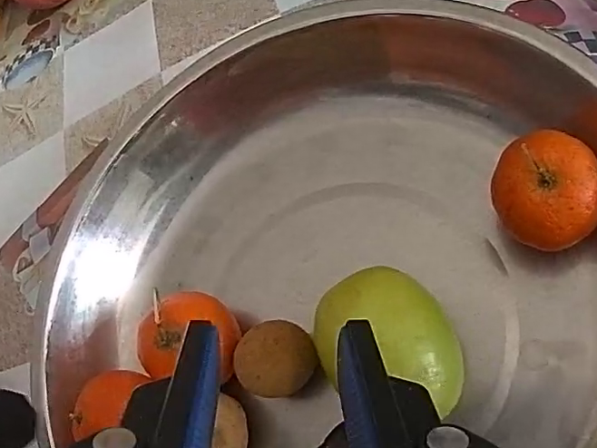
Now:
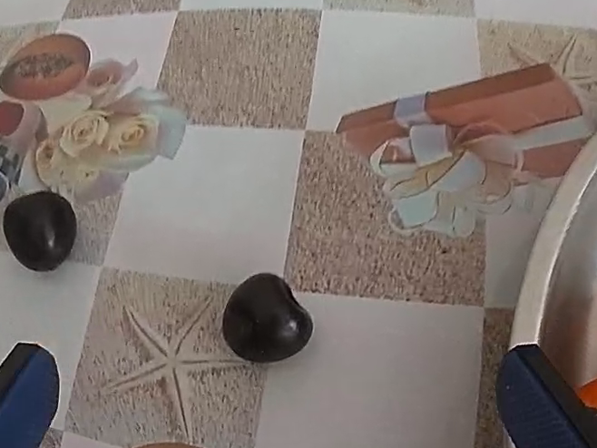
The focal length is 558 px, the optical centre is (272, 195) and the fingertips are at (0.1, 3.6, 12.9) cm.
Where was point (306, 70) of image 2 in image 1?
out of view
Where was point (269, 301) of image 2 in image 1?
out of view
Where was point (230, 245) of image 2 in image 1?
out of view
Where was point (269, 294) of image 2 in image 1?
out of view
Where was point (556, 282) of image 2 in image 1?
[62, 325]
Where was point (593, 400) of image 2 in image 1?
[77, 409]
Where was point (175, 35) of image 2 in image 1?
out of view
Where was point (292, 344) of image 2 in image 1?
out of view
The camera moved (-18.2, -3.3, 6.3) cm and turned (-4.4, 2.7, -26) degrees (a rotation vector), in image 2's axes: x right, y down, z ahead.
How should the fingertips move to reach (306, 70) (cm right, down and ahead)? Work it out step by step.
In image 1: out of view, so can't triangulate
Depth: about 21.9 cm
Right of the camera = (x - centre x) * depth / focal length = (306 - 272) * 21.9 / 558 = 1.3 cm
Down from the camera = (y - centre y) * depth / focal length = (70 - 195) * 21.9 / 558 = -4.9 cm
From the fingertips = (right, down, depth) - fingertips = (1.3, -4.9, 21.9) - (0.1, 3.6, 12.9) = (1.2, -8.5, 9.0) cm
Is that point where the fingertips would close? no
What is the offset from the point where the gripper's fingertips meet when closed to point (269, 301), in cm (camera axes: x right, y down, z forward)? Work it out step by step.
In image 1: out of view, so can't triangulate
Depth: about 15.9 cm
Right of the camera = (x - centre x) * depth / focal length = (269 - 272) * 15.9 / 558 = -0.1 cm
Down from the camera = (y - centre y) * depth / focal length = (301 - 195) * 15.9 / 558 = 3.0 cm
From the fingertips = (right, down, depth) - fingertips = (-0.1, 3.0, 15.9) - (0.1, 3.6, 12.9) = (-0.2, -0.6, 3.0) cm
Is that point where the fingertips would close? no
